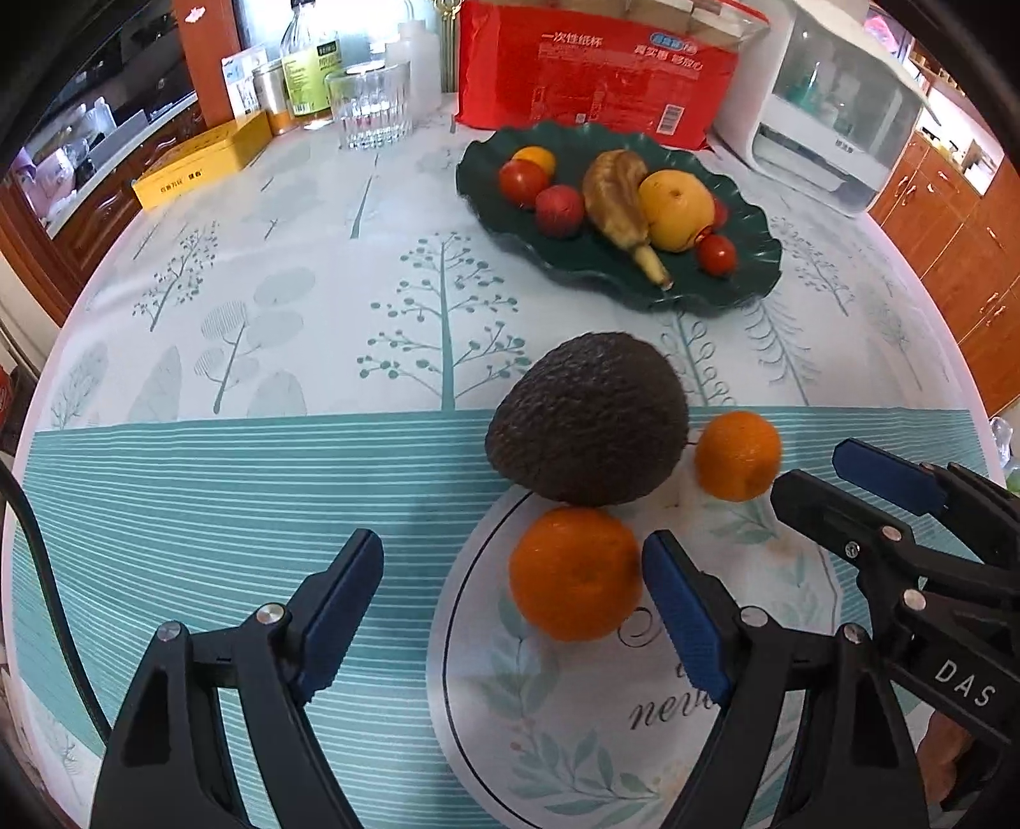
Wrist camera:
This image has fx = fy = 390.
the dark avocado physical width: 6.0 centimetres
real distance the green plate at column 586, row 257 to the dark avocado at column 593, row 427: 13.6 centimetres
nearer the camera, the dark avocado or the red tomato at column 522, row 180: the dark avocado
